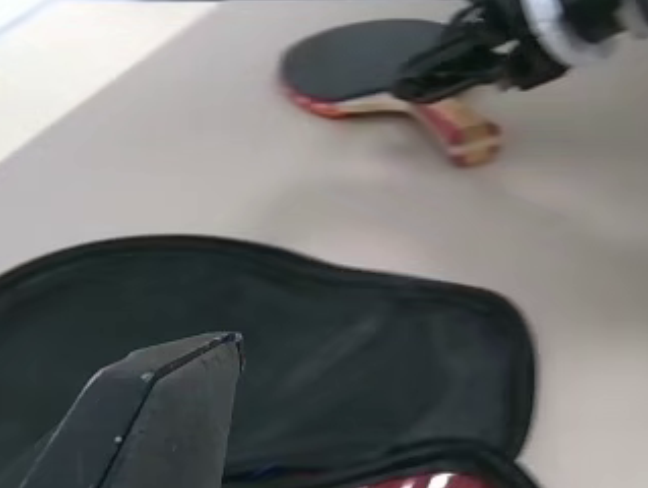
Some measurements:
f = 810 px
The spot at pixel x=590, y=27 and the spot at pixel x=86, y=405: which one is nearer to the camera?
spot at pixel x=86, y=405
From the camera, how far is the spot at pixel x=521, y=438? (in mm) Leave out the unit.
290
I want to know how far the spot at pixel x=598, y=362 is from the spot at pixel x=354, y=129. (in mm) Leave out the unit.
268
What's the depth to the spot at pixel x=553, y=328? (in mm) Leave out the unit.
342
Range to the spot at pixel x=354, y=129? (in mm) Leave out the unit.
538
